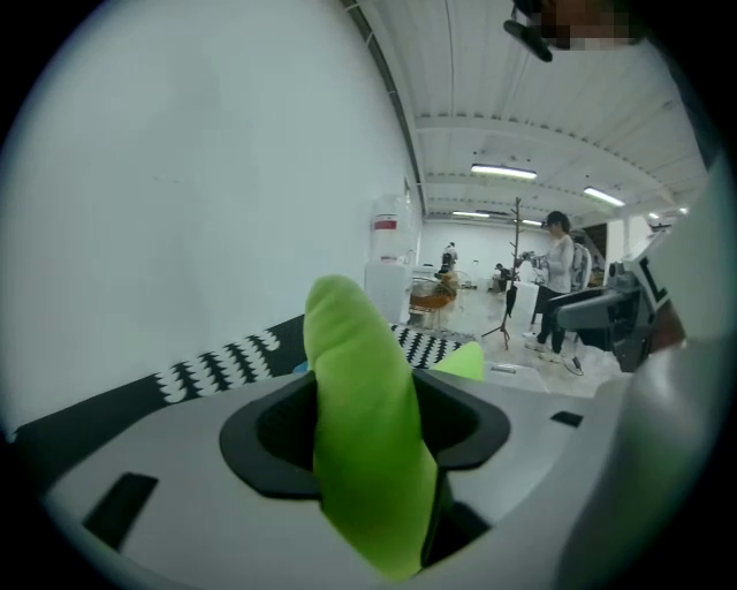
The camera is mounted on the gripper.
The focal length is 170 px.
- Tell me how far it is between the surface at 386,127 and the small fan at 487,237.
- not in this picture
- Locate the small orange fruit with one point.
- not visible
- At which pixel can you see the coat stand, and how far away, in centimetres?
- 514,273, 166 centimetres
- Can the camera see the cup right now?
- no
